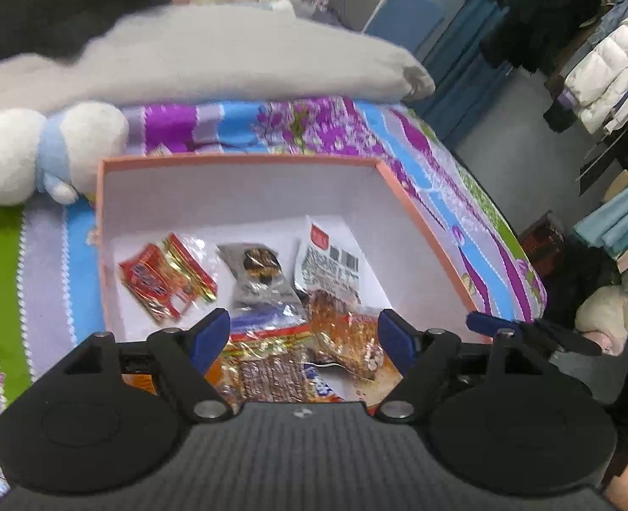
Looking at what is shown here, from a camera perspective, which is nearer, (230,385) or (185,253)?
(230,385)

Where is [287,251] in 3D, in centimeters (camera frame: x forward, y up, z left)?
(39.9, 0.6, 3.3)

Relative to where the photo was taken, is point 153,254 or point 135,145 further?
point 135,145

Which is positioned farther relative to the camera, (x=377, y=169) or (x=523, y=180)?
(x=523, y=180)

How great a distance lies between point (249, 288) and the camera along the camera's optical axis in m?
0.317

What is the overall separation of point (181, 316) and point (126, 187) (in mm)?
135

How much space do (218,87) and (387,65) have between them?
0.554 metres

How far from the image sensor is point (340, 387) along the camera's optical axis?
30.1cm

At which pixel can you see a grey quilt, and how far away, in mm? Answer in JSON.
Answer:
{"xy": [221, 55], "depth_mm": 481}

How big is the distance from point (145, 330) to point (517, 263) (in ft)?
2.497

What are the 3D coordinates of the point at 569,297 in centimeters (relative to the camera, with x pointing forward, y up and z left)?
(118.9, -22.4, -126.8)

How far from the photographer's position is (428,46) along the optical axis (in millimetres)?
1815

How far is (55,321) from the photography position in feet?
0.744

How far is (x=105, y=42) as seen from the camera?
0.400m

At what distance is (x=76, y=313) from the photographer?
241mm

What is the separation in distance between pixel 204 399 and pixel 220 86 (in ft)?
1.644

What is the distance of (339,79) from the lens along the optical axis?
0.630 m

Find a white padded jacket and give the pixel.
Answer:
(603, 72)

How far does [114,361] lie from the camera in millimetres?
73

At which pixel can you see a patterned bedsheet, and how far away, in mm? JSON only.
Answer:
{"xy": [331, 127], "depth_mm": 600}
